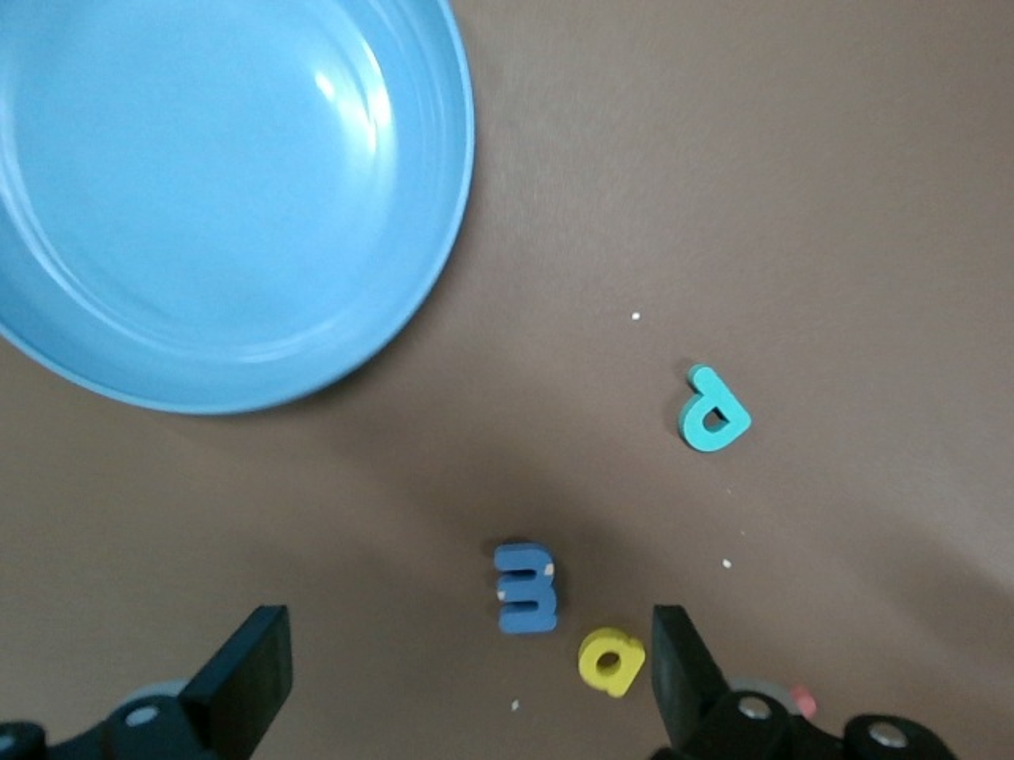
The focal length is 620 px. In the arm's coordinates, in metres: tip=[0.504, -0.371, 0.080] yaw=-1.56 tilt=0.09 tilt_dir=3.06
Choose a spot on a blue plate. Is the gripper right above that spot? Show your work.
Blue plate: at (238, 174)
Going straight down, the gripper lands at: (488, 498)
Gap right in the picture ≈ -0.091 m
Gap up in the picture ≈ 0.131 m
Picture right, in the arm's axes = (cos(yaw), sin(yaw)) = (cos(-1.56), sin(-1.56)) = (0.011, -1.000)
Picture up, in the arm's axes = (-sin(yaw), cos(yaw)) = (1.000, 0.011)
Move = gap right · picture right + gap up · picture up = -0.091 · (0.011, -1.000) + 0.131 · (1.000, 0.011) = (0.130, 0.092) m
New position = tip + move = (0.504, -0.371) + (0.130, 0.092) = (0.634, -0.279) m
Length of the move = √(0.130² + 0.092²) = 0.159 m
Lined up (within 0.02 m)? 0.159 ≥ 0.02, so no
